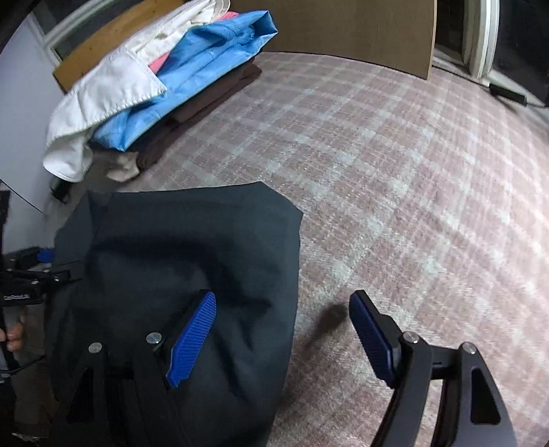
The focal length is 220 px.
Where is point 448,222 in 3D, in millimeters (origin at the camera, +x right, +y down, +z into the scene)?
(121, -2, 122)

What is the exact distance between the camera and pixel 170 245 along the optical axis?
0.157m

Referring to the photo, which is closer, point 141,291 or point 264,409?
point 264,409

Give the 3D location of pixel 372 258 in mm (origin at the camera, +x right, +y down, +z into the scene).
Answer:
(60, 21, 128)

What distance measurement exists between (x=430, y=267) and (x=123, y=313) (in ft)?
0.721

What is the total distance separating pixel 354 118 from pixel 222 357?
0.225 meters

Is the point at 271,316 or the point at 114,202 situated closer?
the point at 271,316

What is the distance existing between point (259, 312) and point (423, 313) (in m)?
0.098

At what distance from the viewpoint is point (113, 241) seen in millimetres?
164

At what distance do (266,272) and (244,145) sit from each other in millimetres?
134

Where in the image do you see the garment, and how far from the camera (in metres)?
(190, 245), 0.155 metres

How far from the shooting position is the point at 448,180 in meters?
0.136

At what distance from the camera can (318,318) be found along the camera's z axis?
0.394 ft

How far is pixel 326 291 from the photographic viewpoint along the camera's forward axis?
126 mm

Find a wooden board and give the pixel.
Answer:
(317, 23)

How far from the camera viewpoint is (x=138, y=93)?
0.143m

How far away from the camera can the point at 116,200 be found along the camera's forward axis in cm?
18.6

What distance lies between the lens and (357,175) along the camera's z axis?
0.159 m

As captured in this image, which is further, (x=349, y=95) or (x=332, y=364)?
(x=349, y=95)
